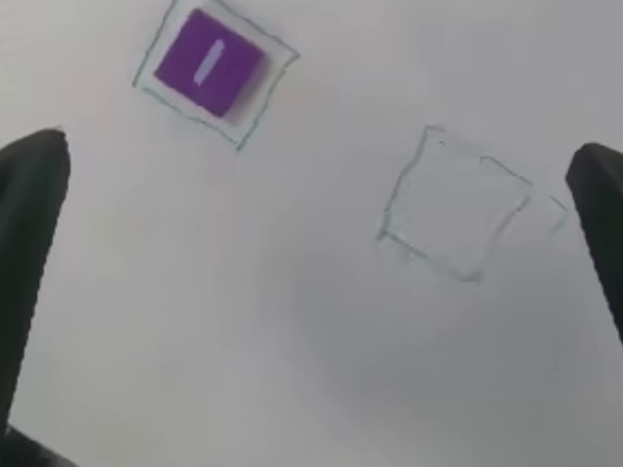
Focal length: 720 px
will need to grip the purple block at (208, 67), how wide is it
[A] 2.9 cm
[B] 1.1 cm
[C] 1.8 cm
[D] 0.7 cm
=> A
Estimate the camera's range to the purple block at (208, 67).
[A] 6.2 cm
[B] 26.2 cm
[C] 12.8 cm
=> B
